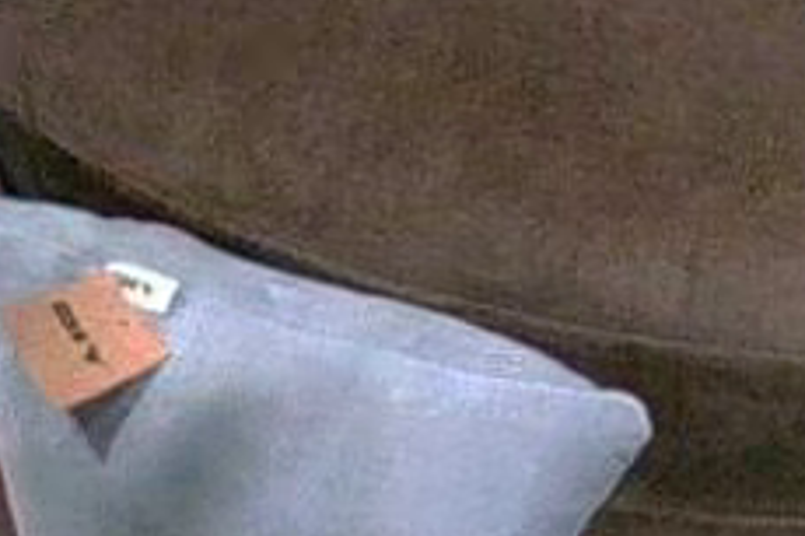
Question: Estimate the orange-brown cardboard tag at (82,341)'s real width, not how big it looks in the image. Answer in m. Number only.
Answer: 0.044

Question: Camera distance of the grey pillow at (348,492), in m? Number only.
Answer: 0.507

